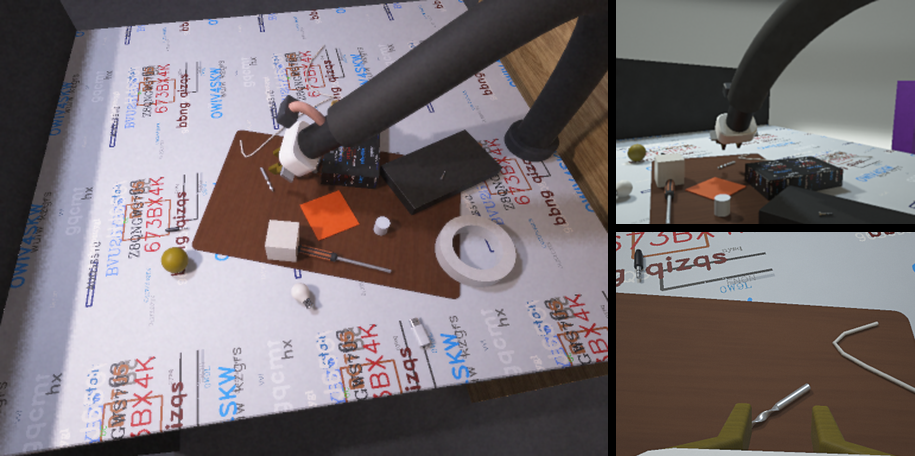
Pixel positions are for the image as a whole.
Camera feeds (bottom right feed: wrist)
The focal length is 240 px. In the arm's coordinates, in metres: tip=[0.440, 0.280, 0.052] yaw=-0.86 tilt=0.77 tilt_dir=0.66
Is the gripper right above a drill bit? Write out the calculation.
Drill bit: at (782, 403)
Going straight down, the gripper lands at: (776, 439)
Offset right in the image ≈ 0.003 m
Offset up in the image ≈ 0.021 m
Image right, in the arm's axes = (cos(yaw), sin(yaw)) = (cos(-0.86), sin(-0.86)) = (0.652, -0.758)
Image up, in the arm's axes = (-sin(yaw), cos(yaw)) = (0.758, 0.652)
Move = offset right × image right + offset up × image up = 0.003 × (0.652, -0.758) + 0.021 × (0.758, 0.652) = (0.018, 0.011) m
Target = tip + move = (0.440, 0.280) + (0.018, 0.011) = (0.458, 0.291) m
Length of the move = √(0.018² + 0.011²) = 0.021 m
Lined up (within 0.02 m)? 0.021 ≥ 0.02, so no
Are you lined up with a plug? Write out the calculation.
Plug: at (638, 262)
Going straight down, the gripper lands at: (776, 439)
Offset right in the image ≈ -0.127 m
Offset up in the image ≈ 0.137 m
Image right, in the arm's axes = (cos(yaw), sin(yaw)) = (cos(-0.86), sin(-0.86)) = (0.652, -0.758)
Image up, in the arm's axes = (-sin(yaw), cos(yaw)) = (0.758, 0.652)
Move = offset right × image right + offset up × image up = -0.127 × (0.652, -0.758) + 0.137 × (0.758, 0.652) = (0.021, 0.186) m
Target = tip + move = (0.440, 0.280) + (0.021, 0.186) = (0.461, 0.466) m
Length of the move = √(0.021² + 0.186²) = 0.187 m
Lined up (within 0.02 m)? 0.187 ≥ 0.02, so no
